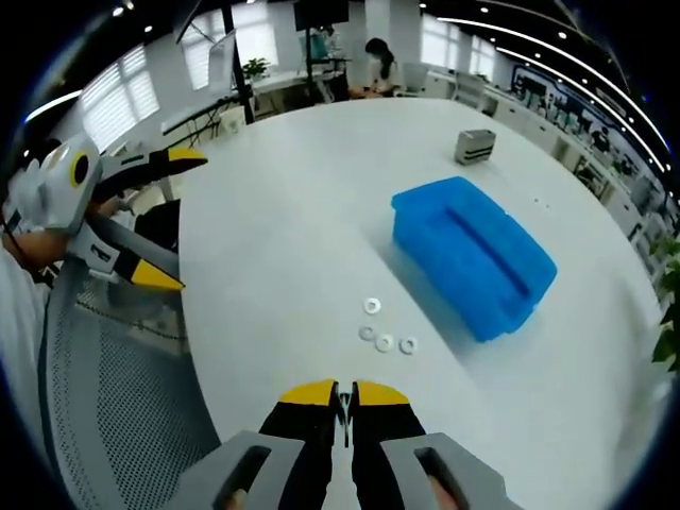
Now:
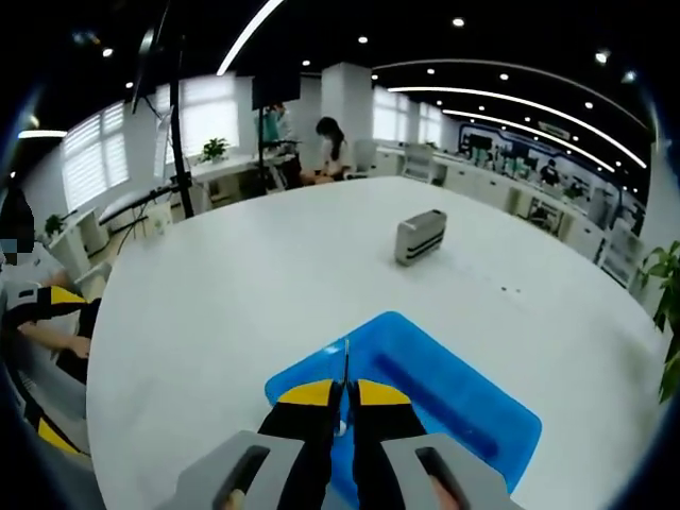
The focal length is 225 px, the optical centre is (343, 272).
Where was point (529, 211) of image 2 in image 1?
[576, 168]
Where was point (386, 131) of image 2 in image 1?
[435, 57]
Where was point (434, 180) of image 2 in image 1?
[483, 110]
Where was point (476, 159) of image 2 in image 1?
[528, 102]
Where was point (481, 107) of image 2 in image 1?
[538, 55]
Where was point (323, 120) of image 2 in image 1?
[372, 41]
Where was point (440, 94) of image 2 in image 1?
[494, 32]
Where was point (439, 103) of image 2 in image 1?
[493, 40]
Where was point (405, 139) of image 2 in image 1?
[455, 67]
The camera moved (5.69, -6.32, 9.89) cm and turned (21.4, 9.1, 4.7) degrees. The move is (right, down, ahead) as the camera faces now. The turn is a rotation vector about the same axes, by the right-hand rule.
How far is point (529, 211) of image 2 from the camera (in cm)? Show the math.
Match in image 1: (576, 168)
Lens distortion: too large to triangulate
Estimated depth ~ 311.9 cm
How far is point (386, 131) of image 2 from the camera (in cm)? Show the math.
Match in image 1: (435, 57)
Lens distortion: too large to triangulate
Estimated depth ~ 465.1 cm
